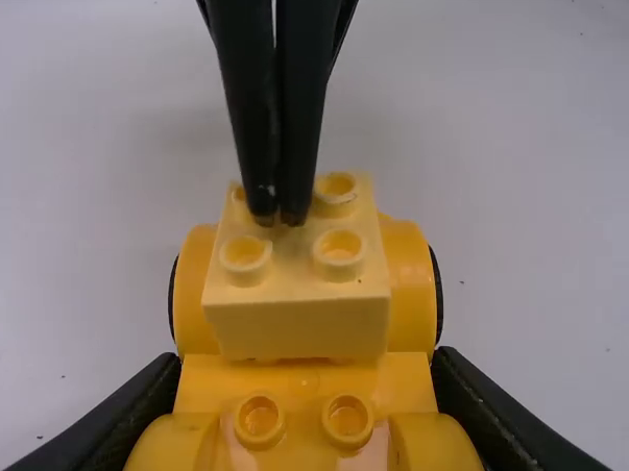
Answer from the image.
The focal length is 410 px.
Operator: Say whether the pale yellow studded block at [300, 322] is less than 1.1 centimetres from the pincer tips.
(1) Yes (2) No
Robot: 2
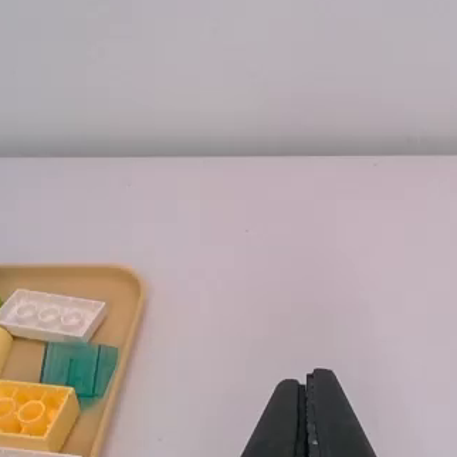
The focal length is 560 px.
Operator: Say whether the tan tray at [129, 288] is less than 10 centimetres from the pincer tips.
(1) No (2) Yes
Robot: 1
